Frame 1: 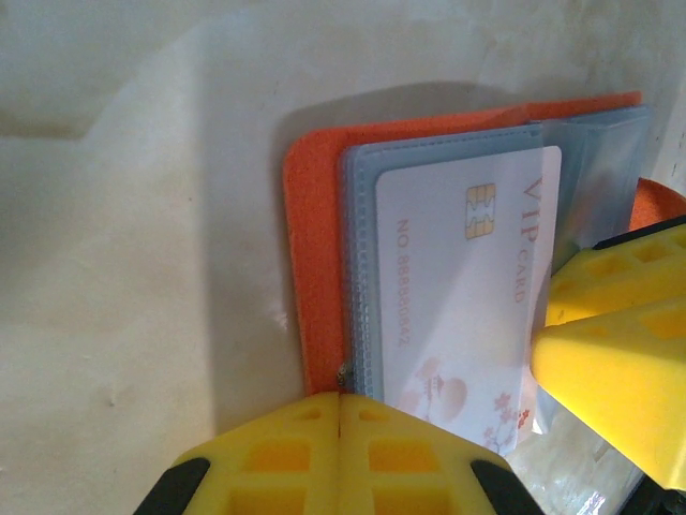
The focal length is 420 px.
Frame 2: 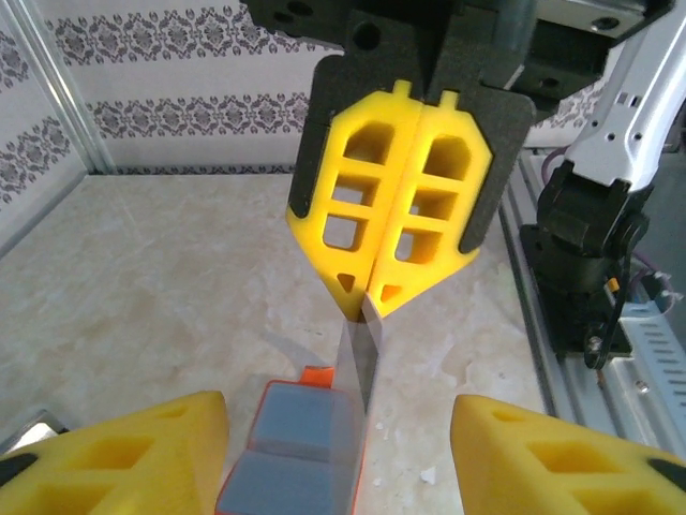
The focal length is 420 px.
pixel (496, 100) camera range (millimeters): 96
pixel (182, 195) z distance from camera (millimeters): 689
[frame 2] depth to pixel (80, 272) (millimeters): 569
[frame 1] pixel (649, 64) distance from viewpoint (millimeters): 159
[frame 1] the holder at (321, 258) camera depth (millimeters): 82
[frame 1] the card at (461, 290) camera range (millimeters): 95
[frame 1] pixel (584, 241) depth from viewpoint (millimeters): 137
